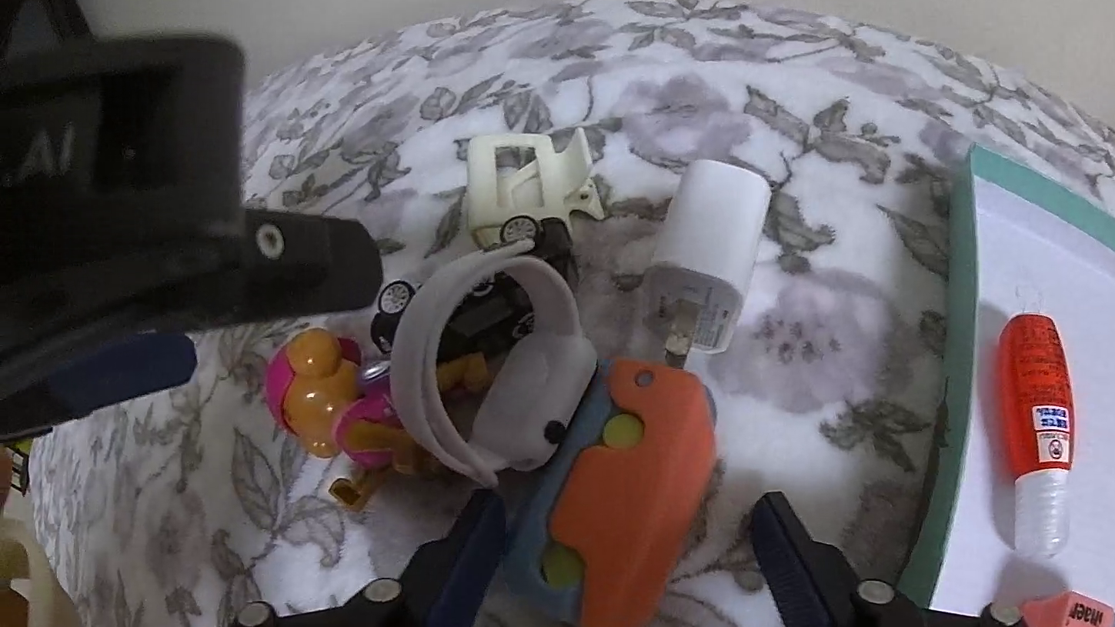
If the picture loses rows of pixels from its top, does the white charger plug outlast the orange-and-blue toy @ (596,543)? no
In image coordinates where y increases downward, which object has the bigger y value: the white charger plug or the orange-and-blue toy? the orange-and-blue toy
